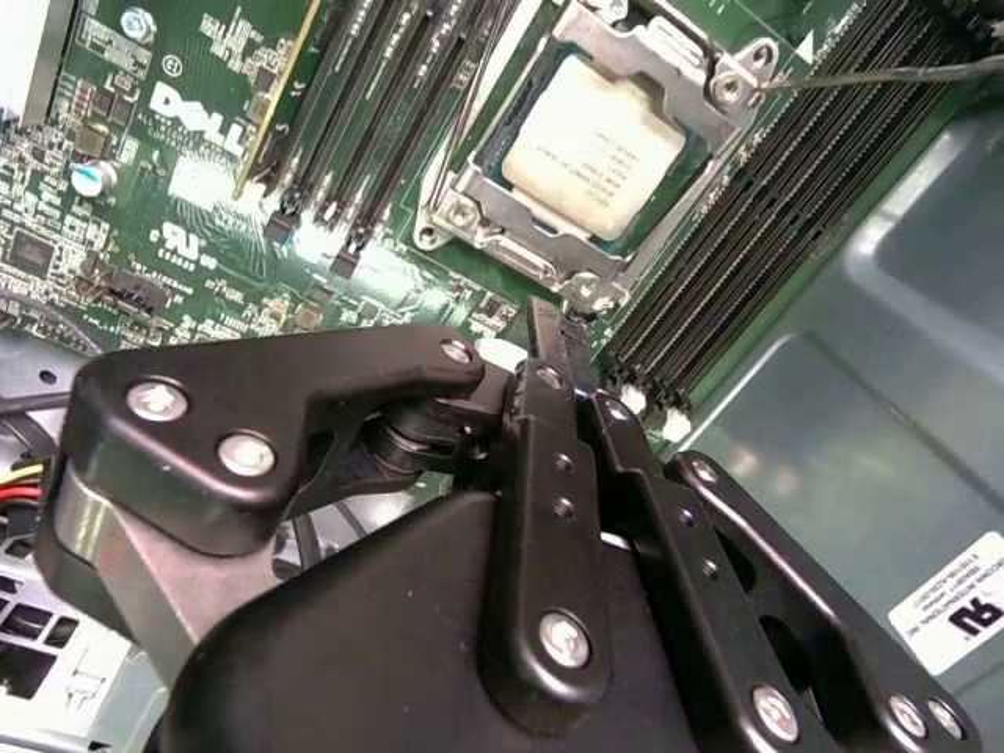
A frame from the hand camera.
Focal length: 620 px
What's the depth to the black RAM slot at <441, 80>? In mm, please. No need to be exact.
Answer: 171 millimetres.
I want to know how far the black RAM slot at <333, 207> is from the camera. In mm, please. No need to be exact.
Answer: 183 millimetres.
